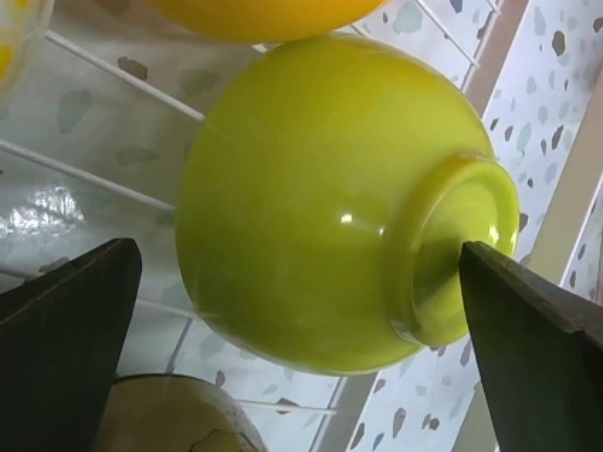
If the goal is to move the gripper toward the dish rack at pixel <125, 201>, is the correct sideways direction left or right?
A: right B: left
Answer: B
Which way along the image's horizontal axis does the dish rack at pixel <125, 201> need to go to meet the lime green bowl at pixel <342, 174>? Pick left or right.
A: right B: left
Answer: A
